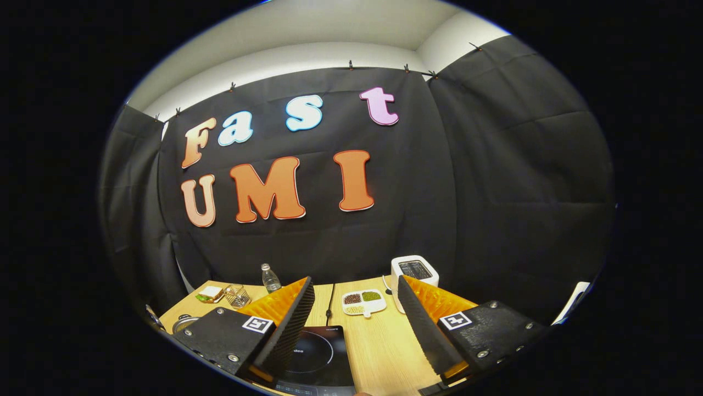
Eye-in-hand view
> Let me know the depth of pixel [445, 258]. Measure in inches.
32.6 inches.
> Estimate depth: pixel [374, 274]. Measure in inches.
30.7 inches.
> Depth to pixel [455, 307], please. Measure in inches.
3.1 inches.
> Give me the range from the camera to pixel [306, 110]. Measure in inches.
29.2 inches.
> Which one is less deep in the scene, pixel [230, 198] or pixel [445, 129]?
Pixel [230, 198].
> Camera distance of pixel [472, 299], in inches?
25.6 inches.
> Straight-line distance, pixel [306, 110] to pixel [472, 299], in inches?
56.7 inches.
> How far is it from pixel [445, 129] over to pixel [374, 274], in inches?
39.0 inches.
